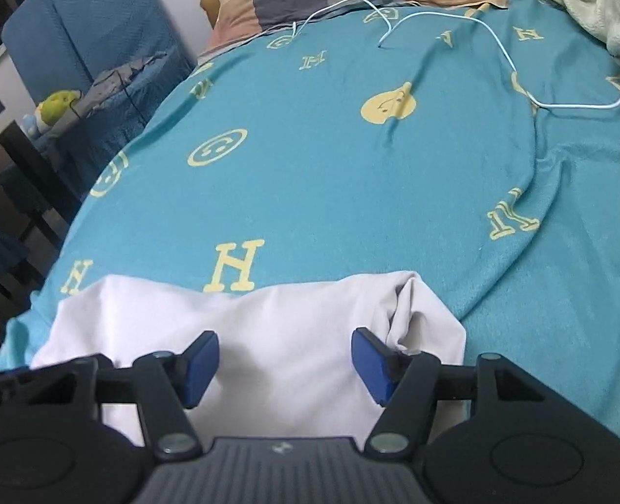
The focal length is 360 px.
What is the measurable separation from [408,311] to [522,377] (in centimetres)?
6.8

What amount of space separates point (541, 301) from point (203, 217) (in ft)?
0.907

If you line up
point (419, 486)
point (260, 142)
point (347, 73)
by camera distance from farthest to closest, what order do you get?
point (347, 73)
point (260, 142)
point (419, 486)

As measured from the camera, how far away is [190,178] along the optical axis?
376 mm

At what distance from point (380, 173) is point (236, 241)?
126 mm

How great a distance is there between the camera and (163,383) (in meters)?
0.076

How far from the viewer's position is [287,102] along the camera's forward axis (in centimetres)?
42.2

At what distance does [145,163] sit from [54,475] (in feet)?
1.569

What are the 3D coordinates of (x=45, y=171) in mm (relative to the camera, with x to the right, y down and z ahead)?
(-610, -190, 669)

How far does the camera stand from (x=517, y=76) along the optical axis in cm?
33.6

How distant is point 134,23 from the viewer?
3.162 feet

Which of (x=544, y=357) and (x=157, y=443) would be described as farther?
(x=544, y=357)

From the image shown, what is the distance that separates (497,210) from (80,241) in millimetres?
437

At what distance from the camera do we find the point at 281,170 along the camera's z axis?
326mm

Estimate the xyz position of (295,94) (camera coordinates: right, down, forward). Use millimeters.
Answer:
(-16, -199, 431)

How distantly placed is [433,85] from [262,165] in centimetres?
20.9

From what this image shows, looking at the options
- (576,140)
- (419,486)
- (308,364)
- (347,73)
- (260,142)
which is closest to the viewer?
(419,486)

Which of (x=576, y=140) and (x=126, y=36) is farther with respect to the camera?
(x=126, y=36)

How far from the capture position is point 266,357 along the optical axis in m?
0.160

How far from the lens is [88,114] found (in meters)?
0.799

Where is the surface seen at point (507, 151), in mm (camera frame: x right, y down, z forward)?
(166, -83, 264)

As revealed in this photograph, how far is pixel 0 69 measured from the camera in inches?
42.97

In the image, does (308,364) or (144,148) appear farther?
(144,148)
